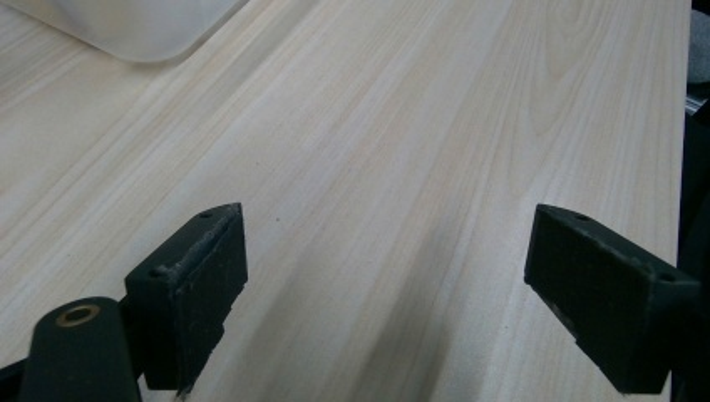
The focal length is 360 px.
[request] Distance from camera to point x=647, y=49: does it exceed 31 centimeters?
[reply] No
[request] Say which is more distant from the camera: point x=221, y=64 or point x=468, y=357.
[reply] Point x=221, y=64
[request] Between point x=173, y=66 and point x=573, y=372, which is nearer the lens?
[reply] Point x=573, y=372
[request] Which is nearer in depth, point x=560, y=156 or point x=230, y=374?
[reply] Point x=230, y=374
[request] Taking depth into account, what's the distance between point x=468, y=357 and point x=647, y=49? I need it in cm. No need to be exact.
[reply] 21 centimeters
